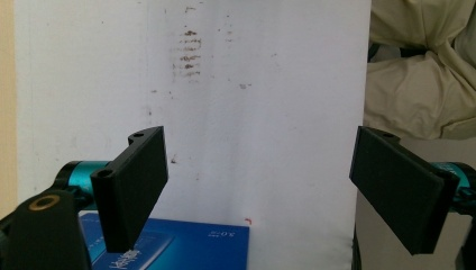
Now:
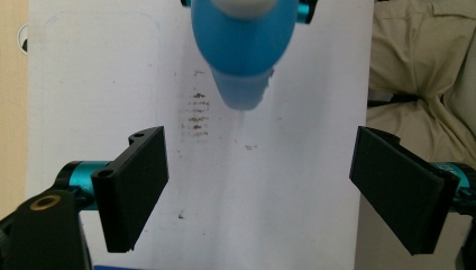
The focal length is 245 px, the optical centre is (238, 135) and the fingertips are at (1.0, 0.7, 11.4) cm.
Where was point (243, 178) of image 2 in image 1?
[237, 119]
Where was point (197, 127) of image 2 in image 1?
[188, 67]
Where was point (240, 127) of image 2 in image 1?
[234, 65]
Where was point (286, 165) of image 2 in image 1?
[283, 105]
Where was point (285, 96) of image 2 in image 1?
[281, 31]
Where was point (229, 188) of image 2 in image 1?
[223, 130]
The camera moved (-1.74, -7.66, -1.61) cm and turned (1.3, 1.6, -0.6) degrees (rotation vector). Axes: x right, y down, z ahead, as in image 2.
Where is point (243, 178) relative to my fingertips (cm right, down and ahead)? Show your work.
Same point in image 1: (237, 119)
Lens distortion: small
With the camera's turn undone = (237, 119) rotated by (-1.3, -1.6, 0.6) degrees = (230, 125)
Shift in y = 125 − 178 = -53 px
Pixels from centre = 125 − 135 = -10 px
Depth = (focal length × move down − pixels from centre × move ahead) / shift = (245 × (-7.66) − (-10) × (-1.61)) / (-53) = (-1876.7 − 16.1) / (-53) = -1892.8 / (-53) = 35.7 cm
Right of the camera = (x − centre x) × depth / focal length = (243 − 238) × 35.7 / 245 = 0.7 cm
Down from the camera = (y − centre y) × depth / focal length = (178 − 135) × 35.7 / 245 = 6.3 cm
From the fingertips = (right, down, depth) − fingertips = (0.7, 6.3, 35.7) − (1.0, 0.7, 11.4) = (-0.3, 5.6, 24.3) cm
If I closed now, would that point be between the fingertips? no
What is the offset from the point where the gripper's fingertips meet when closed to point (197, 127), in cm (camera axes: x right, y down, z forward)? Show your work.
Same point in image 1: (188, 67)
Lens distortion: small
With the camera's turn undone = (188, 67) rotated by (-1.3, -1.6, 0.6) degrees = (182, 72)
Shift in y = 72 − 127 = -55 px
Pixels from centre = 72 − 135 = -63 px
Depth = (focal length × move down − pixels from centre × move ahead) / shift = (245 × (-7.66) − (-63) × (-1.61)) / (-55) = (-1876.7 − 101.43) / (-55) = -1978.13 / (-55) = 36.0 cm
Right of the camera = (x − centre x) × depth / focal length = (197 − 238) × 36.0 / 245 = -6.0 cm
Down from the camera = (y − centre y) × depth / focal length = (127 − 135) × 36.0 / 245 = -1.2 cm
From the fingertips = (right, down, depth) − fingertips = (-6.0, -1.2, 36.0) − (1.0, 0.7, 11.4) = (-7.0, -1.9, 24.6) cm
If I closed now, would that point be between the fingertips? no
